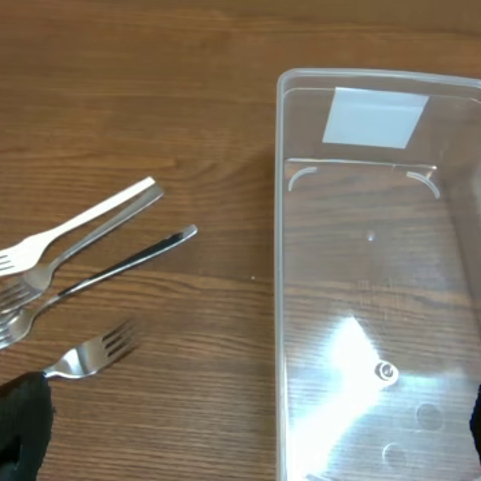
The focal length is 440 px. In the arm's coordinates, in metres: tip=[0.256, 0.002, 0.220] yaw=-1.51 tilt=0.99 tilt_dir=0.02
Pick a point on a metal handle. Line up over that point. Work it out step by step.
Metal handle: pixel (151, 195)
Going straight down, the gripper lands at: (239, 464)
Error right in the image: about -0.089 m
Error up in the image: about 0.217 m
Image right, in the arm's axes = (cos(yaw), sin(yaw)) = (cos(-1.51), sin(-1.51)) = (0.061, -0.998)
Image up, in the arm's axes = (-sin(yaw), cos(yaw)) = (0.998, 0.061)
Move = error right * image right + error up * image up = -0.089 * (0.061, -0.998) + 0.217 * (0.998, 0.061) = (0.211, 0.102) m
Goal = tip + move = (0.256, 0.002) + (0.211, 0.102) = (0.467, 0.104) m
Length of the move = sqrt(0.211^2 + 0.102^2) = 0.234 m
Lined up to begin with (within 0.02 m)? 0.234 >= 0.02, so no
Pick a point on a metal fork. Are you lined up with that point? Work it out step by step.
Metal fork: pixel (0, 333)
Going straight down, the gripper lands at: (239, 464)
Error right in the image: about -0.183 m
Error up in the image: about 0.084 m
Image right, in the arm's axes = (cos(yaw), sin(yaw)) = (cos(-1.51), sin(-1.51)) = (0.061, -0.998)
Image up, in the arm's axes = (-sin(yaw), cos(yaw)) = (0.998, 0.061)
Move = error right * image right + error up * image up = -0.183 * (0.061, -0.998) + 0.084 * (0.998, 0.061) = (0.073, 0.188) m
Goal = tip + move = (0.256, 0.002) + (0.073, 0.188) = (0.329, 0.190) m
Length of the move = sqrt(0.073^2 + 0.188^2) = 0.202 m
Lined up (within 0.02 m)? 0.202 >= 0.02, so no
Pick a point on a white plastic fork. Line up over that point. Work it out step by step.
White plastic fork: pixel (15, 259)
Going straight down, the gripper lands at: (239, 464)
Error right in the image: about -0.189 m
Error up in the image: about 0.146 m
Image right, in the arm's axes = (cos(yaw), sin(yaw)) = (cos(-1.51), sin(-1.51)) = (0.061, -0.998)
Image up, in the arm's axes = (-sin(yaw), cos(yaw)) = (0.998, 0.061)
Move = error right * image right + error up * image up = -0.189 * (0.061, -0.998) + 0.146 * (0.998, 0.061) = (0.134, 0.198) m
Goal = tip + move = (0.256, 0.002) + (0.134, 0.198) = (0.390, 0.200) m
Length of the move = sqrt(0.134^2 + 0.198^2) = 0.239 m
Lined up to begin with (within 0.02 m)? 0.239 >= 0.02, so no
